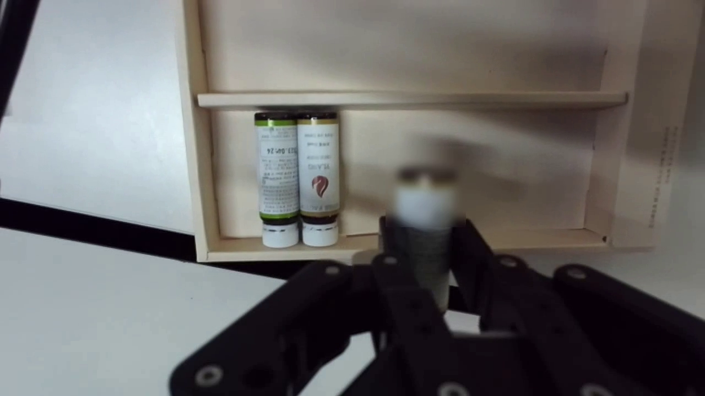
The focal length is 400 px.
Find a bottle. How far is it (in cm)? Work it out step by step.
Pixel: (316, 124)
Edges: (317, 112), (321, 246)
Size in pixels = √((321 - 317)² + (246 - 112)²) = 134 px
True size ≈ 7.8 cm
Depth = focal length × true size / size in pixels = 400 × 7.8 / 134 = 23.3 cm
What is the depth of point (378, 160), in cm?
24.8
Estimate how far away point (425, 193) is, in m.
0.155
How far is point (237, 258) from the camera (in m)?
0.232
